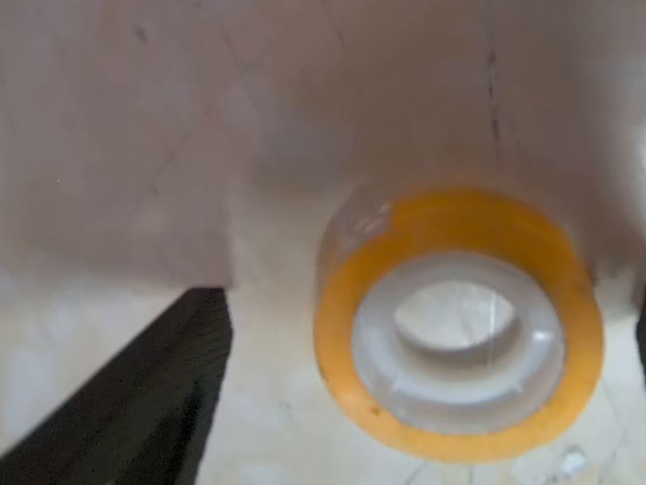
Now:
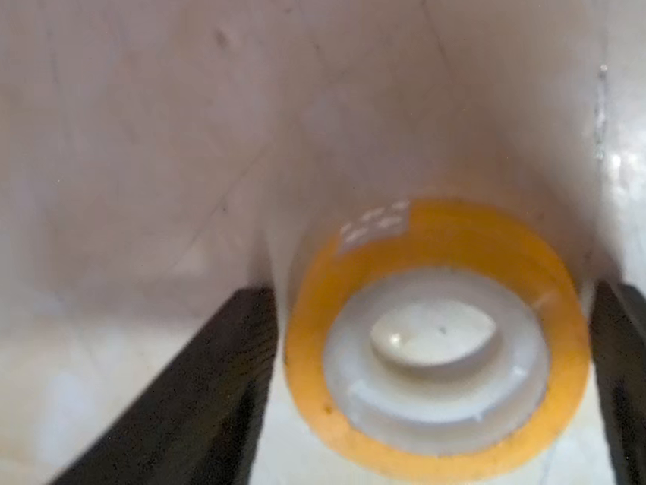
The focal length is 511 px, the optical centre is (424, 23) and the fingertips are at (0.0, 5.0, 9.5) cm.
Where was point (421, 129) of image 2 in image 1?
[329, 112]
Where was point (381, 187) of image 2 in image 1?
[296, 168]
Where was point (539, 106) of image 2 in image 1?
[438, 89]
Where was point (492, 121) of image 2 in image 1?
[394, 103]
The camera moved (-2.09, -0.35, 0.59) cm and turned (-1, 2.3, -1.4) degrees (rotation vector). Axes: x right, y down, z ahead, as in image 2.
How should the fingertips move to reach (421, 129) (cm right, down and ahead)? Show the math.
Match in image 1: (329, 112)
Lens distortion: small
Without the rotation = (329, 112) rotated by (1, -2.3, 1.4) degrees = (306, 101)
Disparity in x = 306 - 421 = -115 px
Pixels from centre = 306 - 424 = -118 px
Depth = (focal length × move right - pixels from centre × move ahead) / disparity = (511 × (-2.09) - (-118) × 0.59) / (-115) = (-1067.99 - (-69.62)) / (-115) = -998.37 / (-115) = 8.7 cm
Right of the camera = (x - centre x) × depth / focal length = (421 - 424) × 8.7 / 511 = -0.1 cm
Down from the camera = (y - centre y) × depth / focal length = (129 - 23) × 8.7 / 511 = 1.8 cm
From the fingertips = (right, down, depth) - fingertips = (-0.1, 1.8, 8.7) - (0.0, 5.0, 9.5) = (-0.1, -3.2, -0.8) cm
Is that point where the fingertips would close? no
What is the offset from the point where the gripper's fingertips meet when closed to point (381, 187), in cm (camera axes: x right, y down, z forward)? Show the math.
Match in image 1: (296, 168)
Lens distortion: small
Without the rotation = (296, 168) rotated by (1, -2.3, 1.4) degrees = (271, 157)
Disparity in x = 271 - 381 = -110 px
Pixels from centre = 271 - 424 = -153 px
Depth = (focal length × move right - pixels from centre × move ahead) / disparity = (511 × (-2.09) - (-153) × 0.59) / (-110) = (-1067.99 - (-90.27)) / (-110) = -977.72 / (-110) = 8.9 cm
Right of the camera ≈ -0.8 cm
Down from the camera ≈ 2.7 cm
From the fingertips = (right, down, depth) - fingertips = (-0.8, 2.7, 8.9) - (0.0, 5.0, 9.5) = (-0.8, -2.3, -0.6) cm
Is that point where the fingertips would close? no
